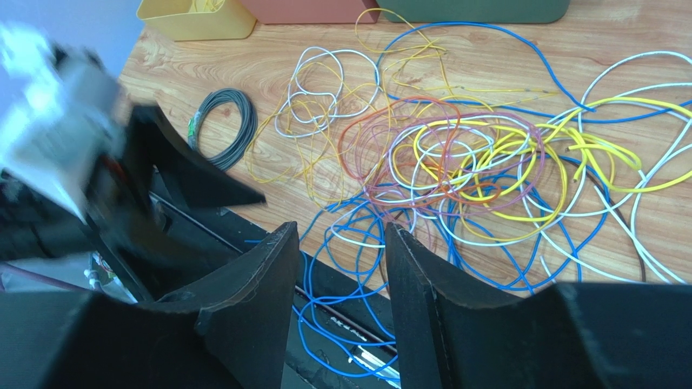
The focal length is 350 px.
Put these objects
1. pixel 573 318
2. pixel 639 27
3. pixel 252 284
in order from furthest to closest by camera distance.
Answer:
pixel 639 27 → pixel 252 284 → pixel 573 318

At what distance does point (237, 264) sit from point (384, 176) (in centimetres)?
25.3

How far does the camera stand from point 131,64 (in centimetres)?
65.4

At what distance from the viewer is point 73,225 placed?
0.682ft

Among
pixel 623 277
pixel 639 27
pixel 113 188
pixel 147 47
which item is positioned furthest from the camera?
pixel 147 47

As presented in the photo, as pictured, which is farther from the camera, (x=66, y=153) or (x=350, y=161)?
(x=350, y=161)

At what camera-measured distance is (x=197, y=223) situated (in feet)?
1.487

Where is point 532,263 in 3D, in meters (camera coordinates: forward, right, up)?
(0.261, 0.144, -0.053)

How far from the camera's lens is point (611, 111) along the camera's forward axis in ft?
0.865

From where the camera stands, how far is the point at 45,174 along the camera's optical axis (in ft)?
0.525

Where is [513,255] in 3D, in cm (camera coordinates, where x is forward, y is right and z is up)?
(26.9, 13.3, -4.8)

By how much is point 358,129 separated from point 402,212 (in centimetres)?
10.6

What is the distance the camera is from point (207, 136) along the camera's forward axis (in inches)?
19.11

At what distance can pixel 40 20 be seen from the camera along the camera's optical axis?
59.8 centimetres

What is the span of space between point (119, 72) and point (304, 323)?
0.669 meters

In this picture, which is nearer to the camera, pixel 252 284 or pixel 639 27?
pixel 252 284

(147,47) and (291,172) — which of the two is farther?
(147,47)

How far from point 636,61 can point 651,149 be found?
7.3 cm

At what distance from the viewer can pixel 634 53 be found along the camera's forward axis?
26.8 cm

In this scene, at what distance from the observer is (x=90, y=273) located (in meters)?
0.512

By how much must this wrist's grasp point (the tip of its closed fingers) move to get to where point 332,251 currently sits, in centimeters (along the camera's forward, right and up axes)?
(19.6, -0.9, -4.1)

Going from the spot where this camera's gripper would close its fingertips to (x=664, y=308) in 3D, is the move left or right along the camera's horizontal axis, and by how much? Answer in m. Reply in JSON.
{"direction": "right", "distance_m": 0.031}

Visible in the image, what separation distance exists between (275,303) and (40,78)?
150 mm

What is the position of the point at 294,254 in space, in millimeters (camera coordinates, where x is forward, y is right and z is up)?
(137, -18, -24)

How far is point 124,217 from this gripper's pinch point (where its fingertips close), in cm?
12.1

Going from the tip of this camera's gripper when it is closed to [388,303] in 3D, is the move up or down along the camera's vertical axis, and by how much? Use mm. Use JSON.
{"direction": "down", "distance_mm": 81}

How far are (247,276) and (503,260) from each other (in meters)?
0.238
